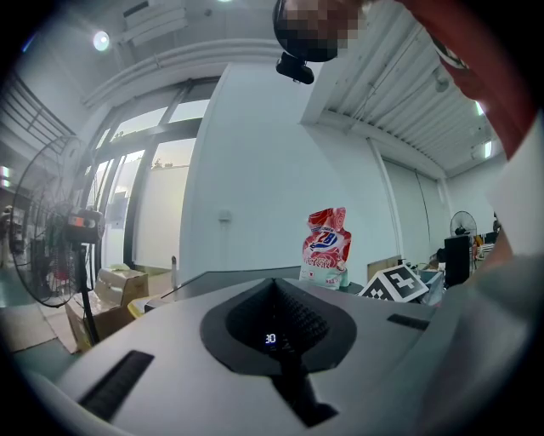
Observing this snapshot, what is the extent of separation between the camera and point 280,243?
106.2 cm

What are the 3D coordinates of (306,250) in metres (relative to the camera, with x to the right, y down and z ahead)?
(0.122, 0.121, 0.438)

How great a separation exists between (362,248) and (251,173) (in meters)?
1.38

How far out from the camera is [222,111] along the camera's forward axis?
131.6cm

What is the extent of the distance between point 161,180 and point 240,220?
1.34 metres

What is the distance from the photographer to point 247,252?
39.66 inches

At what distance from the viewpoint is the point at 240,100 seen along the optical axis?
141.0 centimetres

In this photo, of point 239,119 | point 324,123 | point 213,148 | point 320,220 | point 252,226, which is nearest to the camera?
point 320,220

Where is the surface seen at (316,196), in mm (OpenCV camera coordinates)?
(440, -200, 1214)

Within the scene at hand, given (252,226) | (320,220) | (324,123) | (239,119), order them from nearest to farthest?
(320,220) < (252,226) < (239,119) < (324,123)

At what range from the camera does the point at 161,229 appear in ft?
4.06

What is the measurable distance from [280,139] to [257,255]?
4.056ft

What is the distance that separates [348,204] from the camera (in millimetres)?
1262

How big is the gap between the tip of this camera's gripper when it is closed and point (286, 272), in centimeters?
55.5

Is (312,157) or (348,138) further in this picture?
(348,138)

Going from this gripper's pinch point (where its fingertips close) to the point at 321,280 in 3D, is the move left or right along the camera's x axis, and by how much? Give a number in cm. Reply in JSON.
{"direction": "right", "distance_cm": 14.2}

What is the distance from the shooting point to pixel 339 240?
384 mm

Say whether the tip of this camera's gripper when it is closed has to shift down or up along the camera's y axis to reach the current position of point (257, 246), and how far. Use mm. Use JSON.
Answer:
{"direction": "down", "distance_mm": 191}

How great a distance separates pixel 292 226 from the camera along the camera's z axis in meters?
1.11

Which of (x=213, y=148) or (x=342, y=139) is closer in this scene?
(x=213, y=148)

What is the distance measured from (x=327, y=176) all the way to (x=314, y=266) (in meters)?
1.19

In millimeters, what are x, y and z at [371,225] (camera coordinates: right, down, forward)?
(1148, 100, 1273)

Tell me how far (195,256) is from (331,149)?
73.16 inches

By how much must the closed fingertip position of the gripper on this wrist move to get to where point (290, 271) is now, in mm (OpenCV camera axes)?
(88, 231, 526)

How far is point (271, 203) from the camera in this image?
3.699ft

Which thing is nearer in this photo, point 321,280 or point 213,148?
point 321,280

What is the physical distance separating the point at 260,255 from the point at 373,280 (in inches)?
36.11
